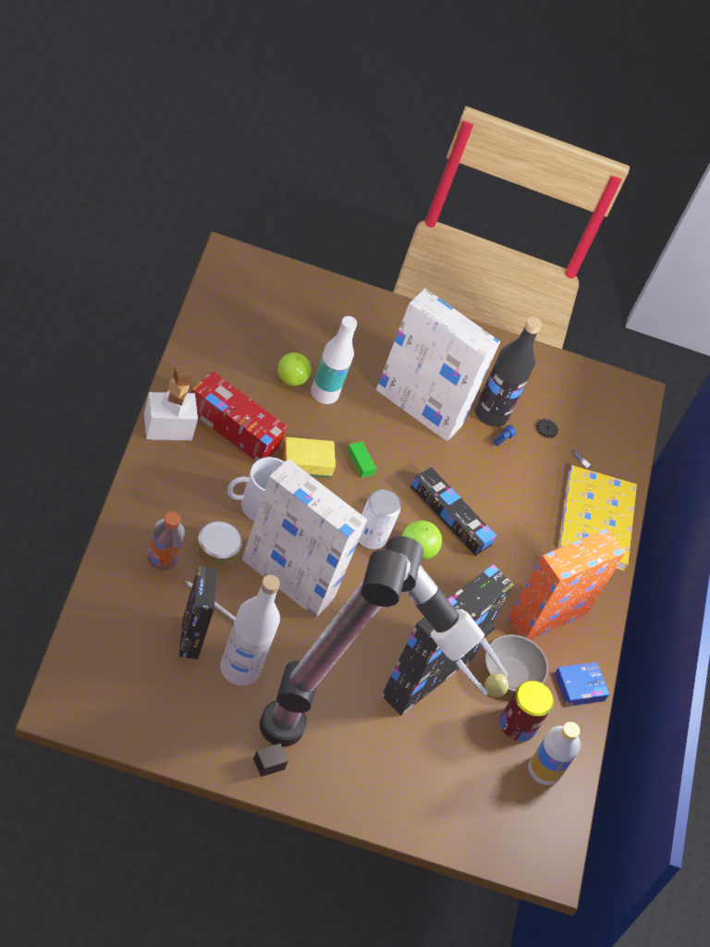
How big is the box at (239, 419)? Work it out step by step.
True size ≈ 20.5 cm
Endpoints: (195, 386), (277, 448)
Apparent size = √((277 − 195)² + (448 − 386)²) = 103 px
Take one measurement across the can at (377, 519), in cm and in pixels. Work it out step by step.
True size ≈ 6.5 cm
Endpoints: (363, 513), (393, 526)
Apparent size = √((393 − 363)² + (526 − 513)²) = 33 px
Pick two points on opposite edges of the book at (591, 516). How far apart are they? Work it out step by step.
True size ≈ 14.7 cm
Endpoints: (563, 513), (632, 522)
Apparent size = √((632 − 563)² + (522 − 513)²) = 70 px
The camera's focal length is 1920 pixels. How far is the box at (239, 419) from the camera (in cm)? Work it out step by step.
Depth = focal length × true size / apparent size = 1920 × 20.5 / 103 = 382.1 cm
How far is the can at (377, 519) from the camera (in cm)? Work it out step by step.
Depth = focal length × true size / apparent size = 1920 × 6.5 / 33 = 378.2 cm
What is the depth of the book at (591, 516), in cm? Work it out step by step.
Depth = focal length × true size / apparent size = 1920 × 14.7 / 70 = 403.2 cm
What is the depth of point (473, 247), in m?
4.880
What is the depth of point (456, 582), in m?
3.801
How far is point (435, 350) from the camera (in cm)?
385.3
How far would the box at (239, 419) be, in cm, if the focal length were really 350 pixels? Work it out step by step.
Depth = focal length × true size / apparent size = 350 × 20.5 / 103 = 69.7 cm
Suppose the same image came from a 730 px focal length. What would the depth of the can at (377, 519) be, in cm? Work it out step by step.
Depth = focal length × true size / apparent size = 730 × 6.5 / 33 = 143.8 cm
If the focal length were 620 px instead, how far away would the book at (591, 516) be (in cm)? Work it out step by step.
Depth = focal length × true size / apparent size = 620 × 14.7 / 70 = 130.2 cm
